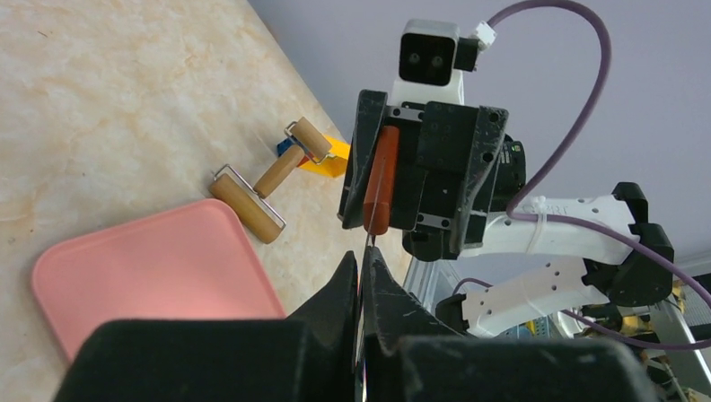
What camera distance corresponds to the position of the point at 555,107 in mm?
711

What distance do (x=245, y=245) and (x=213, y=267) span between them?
0.054 meters

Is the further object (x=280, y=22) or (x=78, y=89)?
(x=280, y=22)

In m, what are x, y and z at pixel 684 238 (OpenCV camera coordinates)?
(0.649, 0.073, 0.745)

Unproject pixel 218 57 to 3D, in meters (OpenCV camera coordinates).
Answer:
(-0.211, -0.221, 0.601)

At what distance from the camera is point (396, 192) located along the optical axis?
294mm

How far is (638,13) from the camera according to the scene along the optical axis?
0.594 metres

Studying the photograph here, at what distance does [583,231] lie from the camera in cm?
42.0

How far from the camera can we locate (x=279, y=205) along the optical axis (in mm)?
583

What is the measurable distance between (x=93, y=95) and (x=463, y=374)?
504mm

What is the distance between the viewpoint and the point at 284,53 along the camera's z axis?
82.0cm

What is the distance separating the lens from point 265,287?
0.496 meters

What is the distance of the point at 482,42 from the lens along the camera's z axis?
29.2 cm

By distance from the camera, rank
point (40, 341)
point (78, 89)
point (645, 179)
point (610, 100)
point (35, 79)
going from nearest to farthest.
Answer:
point (40, 341) → point (35, 79) → point (78, 89) → point (610, 100) → point (645, 179)

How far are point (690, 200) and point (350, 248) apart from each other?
0.641m

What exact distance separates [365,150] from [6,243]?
303mm

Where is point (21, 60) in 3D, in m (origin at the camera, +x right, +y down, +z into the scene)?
(-0.323, -0.136, 0.379)

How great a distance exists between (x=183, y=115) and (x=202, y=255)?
18.9cm

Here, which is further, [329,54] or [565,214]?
[329,54]

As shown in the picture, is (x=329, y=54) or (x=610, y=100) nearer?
(x=610, y=100)

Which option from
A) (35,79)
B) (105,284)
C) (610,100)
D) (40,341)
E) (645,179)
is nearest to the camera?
(40,341)

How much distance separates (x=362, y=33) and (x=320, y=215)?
0.369 m

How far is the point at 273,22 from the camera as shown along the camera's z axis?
2.606 ft
